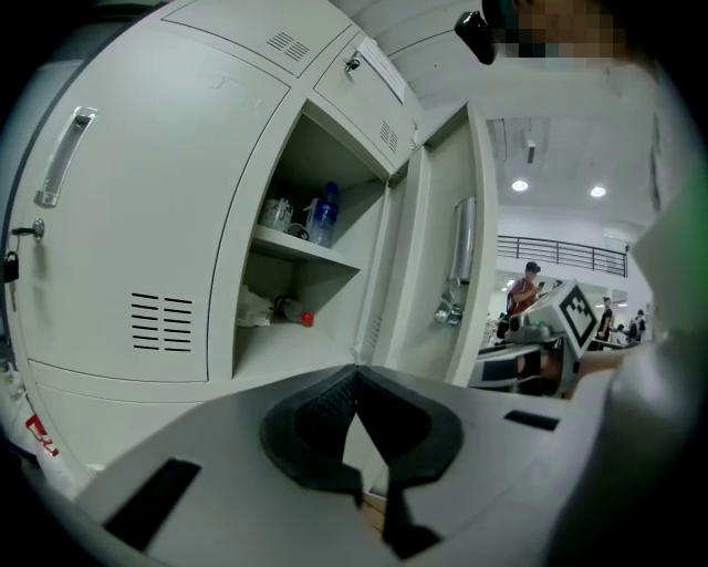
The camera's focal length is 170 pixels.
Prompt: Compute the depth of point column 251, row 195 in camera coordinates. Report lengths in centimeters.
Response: Somewhere near 16.2 centimeters.

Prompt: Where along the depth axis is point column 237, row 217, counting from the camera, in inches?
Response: It's about 6.2 inches away.

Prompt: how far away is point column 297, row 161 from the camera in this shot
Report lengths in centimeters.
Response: Maybe 34.4 centimeters.

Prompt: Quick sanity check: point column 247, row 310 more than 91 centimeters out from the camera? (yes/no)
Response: no

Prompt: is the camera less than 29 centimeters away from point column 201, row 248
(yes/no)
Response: yes

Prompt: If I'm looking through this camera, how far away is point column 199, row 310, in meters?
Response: Roughly 0.140 meters from the viewpoint.

